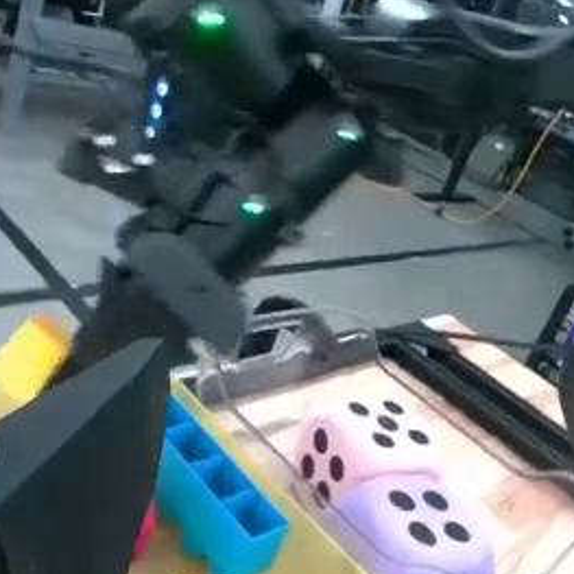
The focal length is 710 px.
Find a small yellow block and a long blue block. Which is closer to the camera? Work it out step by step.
Small yellow block: at (31, 354), depth ≈ 36.5 cm
Long blue block: at (210, 498), depth ≈ 41.4 cm
Compare the depths: 36.5 < 41.4
Closer: small yellow block
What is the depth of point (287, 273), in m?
2.965
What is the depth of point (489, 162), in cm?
511.7
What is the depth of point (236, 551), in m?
0.400
